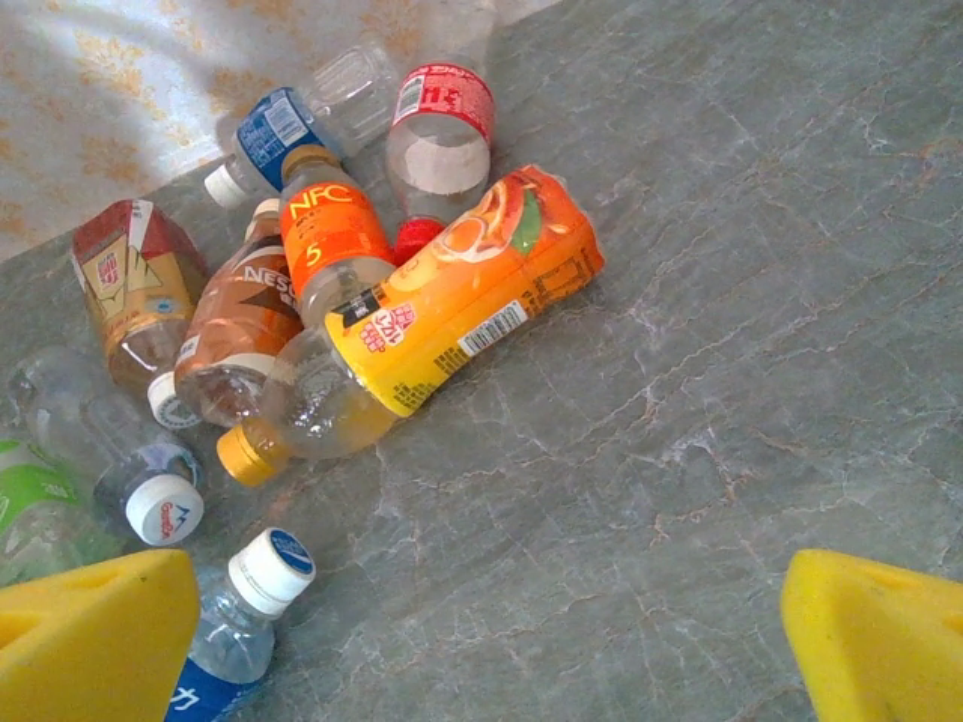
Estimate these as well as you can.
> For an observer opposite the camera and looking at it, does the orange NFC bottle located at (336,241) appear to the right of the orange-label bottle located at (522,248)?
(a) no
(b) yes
b
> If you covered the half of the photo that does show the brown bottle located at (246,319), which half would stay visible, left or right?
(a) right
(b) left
a
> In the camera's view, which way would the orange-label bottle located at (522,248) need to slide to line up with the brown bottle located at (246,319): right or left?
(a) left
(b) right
a
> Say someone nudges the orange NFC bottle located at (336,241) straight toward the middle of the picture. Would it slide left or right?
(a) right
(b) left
a
